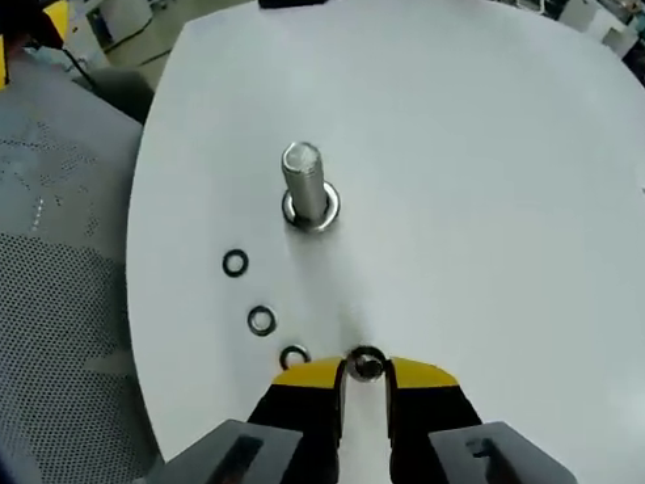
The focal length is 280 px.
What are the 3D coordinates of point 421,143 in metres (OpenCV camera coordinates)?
(0.078, -0.079, 0.202)

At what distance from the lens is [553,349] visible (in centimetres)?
14.0

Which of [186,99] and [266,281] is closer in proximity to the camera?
[266,281]

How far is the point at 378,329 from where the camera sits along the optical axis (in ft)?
0.521

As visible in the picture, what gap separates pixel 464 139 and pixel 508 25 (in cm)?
37.4

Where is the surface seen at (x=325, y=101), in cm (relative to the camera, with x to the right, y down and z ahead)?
(0.1, -12.4, 22.4)

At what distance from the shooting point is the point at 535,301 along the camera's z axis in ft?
0.505

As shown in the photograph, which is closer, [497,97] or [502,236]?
[502,236]

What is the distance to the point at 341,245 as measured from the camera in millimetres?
178

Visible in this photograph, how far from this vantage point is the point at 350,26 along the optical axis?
0.897 ft

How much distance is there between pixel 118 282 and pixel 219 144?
0.497 feet

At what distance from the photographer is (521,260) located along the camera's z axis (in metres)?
0.165

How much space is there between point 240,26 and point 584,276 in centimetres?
50.0

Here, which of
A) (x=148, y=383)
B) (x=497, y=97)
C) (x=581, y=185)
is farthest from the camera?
(x=497, y=97)

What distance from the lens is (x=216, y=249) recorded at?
0.184 m

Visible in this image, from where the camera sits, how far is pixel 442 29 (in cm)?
27.2

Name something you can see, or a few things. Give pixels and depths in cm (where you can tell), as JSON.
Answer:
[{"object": "white round worktop", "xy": [504, 159], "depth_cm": 19.4}, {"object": "small dark metal ring washer", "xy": [366, 363]}]

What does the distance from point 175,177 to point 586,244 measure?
14.43 inches
